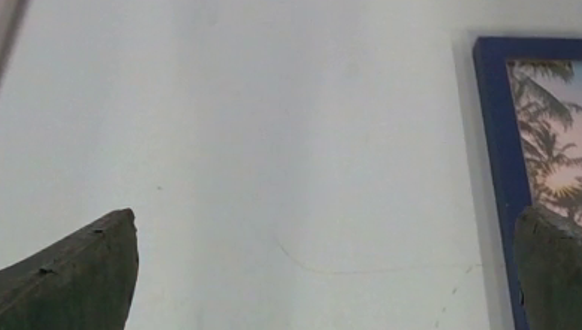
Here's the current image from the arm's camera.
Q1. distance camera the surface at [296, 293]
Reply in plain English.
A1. It's 438 mm away.

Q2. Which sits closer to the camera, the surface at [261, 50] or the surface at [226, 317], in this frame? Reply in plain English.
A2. Looks like the surface at [226, 317].

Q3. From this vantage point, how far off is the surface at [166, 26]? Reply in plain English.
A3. Approximately 560 mm.

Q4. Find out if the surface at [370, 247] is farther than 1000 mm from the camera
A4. no

